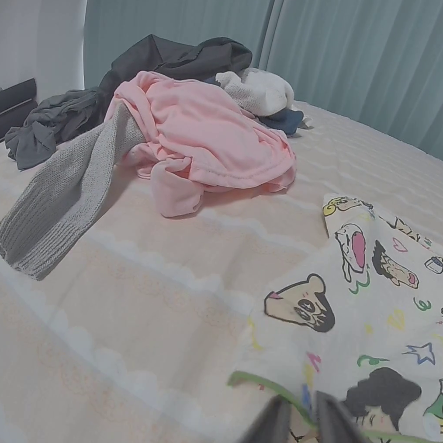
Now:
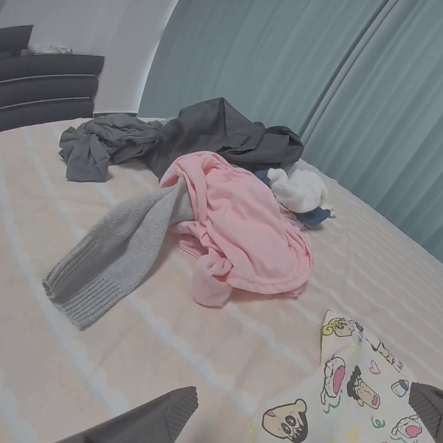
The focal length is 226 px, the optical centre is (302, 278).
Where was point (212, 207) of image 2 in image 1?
[160, 119]
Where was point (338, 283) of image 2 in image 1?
[331, 176]
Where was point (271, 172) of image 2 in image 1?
[219, 76]
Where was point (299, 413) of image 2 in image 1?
[317, 295]
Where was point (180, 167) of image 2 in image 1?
[118, 97]
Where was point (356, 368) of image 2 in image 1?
[377, 243]
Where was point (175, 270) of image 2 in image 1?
[136, 195]
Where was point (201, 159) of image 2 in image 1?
[136, 78]
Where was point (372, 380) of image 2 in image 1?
[401, 258]
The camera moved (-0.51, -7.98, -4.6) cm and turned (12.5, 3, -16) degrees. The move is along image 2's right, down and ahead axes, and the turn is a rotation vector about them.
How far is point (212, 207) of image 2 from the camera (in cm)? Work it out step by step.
Same point in image 1: (160, 119)
Lens distortion: too large to triangulate
Depth ≈ 27.1 cm
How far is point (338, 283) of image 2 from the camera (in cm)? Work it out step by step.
Same point in image 1: (331, 176)
Lens distortion: too large to triangulate
Depth ≈ 42.0 cm
